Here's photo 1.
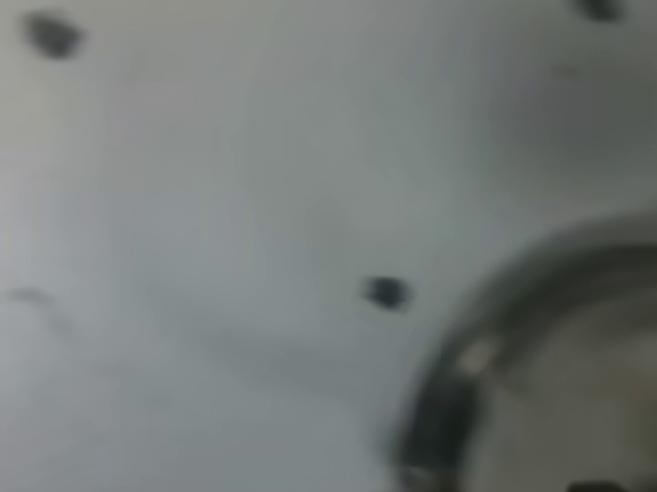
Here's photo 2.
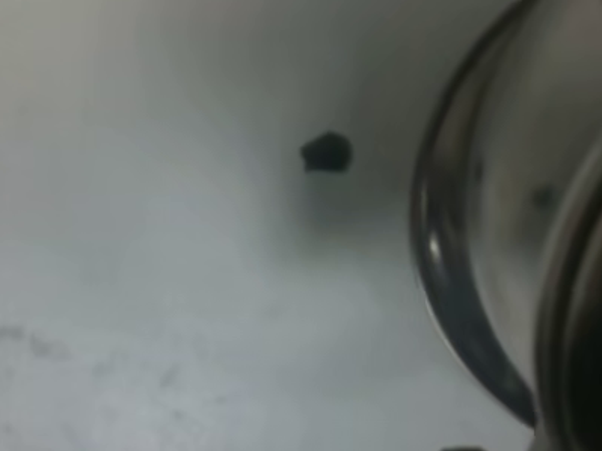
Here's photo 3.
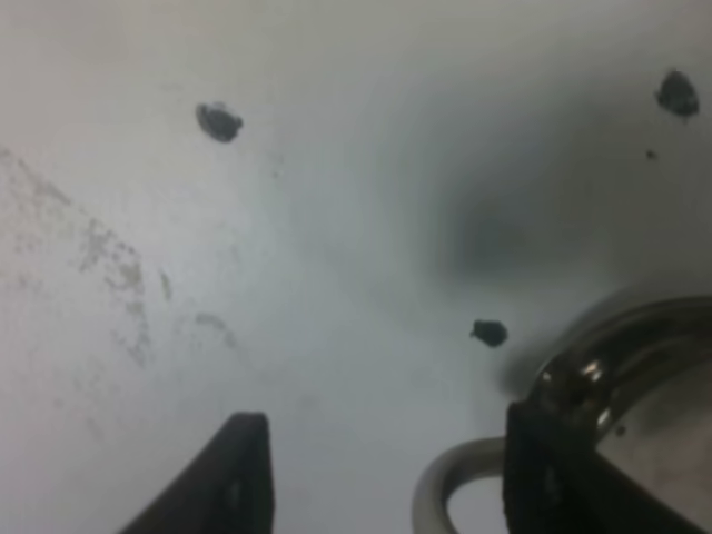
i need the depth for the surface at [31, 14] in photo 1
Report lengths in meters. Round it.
0.21
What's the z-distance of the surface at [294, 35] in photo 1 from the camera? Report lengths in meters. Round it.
0.21
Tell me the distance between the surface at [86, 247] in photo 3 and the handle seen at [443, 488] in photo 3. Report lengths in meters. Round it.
0.12
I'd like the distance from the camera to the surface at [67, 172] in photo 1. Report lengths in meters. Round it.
0.22
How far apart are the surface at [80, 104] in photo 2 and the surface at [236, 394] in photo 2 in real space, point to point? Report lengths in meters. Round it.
0.06
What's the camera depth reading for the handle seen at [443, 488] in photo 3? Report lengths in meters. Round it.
0.20
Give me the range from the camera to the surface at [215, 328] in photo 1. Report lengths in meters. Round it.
0.23
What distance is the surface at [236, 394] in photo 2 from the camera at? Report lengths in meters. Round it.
0.18
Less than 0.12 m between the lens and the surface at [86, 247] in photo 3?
nope
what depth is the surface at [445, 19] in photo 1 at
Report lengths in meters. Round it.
0.21
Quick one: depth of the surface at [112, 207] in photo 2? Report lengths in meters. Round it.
0.18
